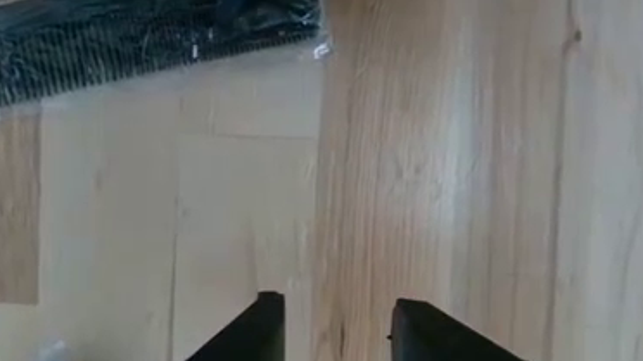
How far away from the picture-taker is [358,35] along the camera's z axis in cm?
18.0

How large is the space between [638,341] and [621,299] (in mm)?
15

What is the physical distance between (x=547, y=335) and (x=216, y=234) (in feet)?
0.364

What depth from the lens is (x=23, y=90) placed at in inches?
6.78

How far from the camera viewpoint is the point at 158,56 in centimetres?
17.4

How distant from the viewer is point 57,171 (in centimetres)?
17.3

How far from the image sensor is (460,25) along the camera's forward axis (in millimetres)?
183

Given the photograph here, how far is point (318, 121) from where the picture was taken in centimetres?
17.9

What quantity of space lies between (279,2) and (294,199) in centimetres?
6.0

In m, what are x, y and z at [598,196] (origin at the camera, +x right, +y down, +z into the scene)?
(0.088, 0.005, 0.184)

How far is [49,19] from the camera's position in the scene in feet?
0.565

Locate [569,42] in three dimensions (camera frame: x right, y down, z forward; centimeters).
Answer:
(7.7, -4.3, 18.5)

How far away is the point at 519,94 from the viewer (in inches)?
7.22

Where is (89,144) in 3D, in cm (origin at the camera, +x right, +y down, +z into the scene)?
(-7.3, -1.1, 17.4)

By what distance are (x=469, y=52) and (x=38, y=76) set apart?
0.443 ft

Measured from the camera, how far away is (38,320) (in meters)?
0.172

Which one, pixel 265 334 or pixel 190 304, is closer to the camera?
pixel 265 334

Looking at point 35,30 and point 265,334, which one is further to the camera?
point 35,30

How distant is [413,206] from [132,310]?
9.6 cm

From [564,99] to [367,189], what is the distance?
2.69 inches
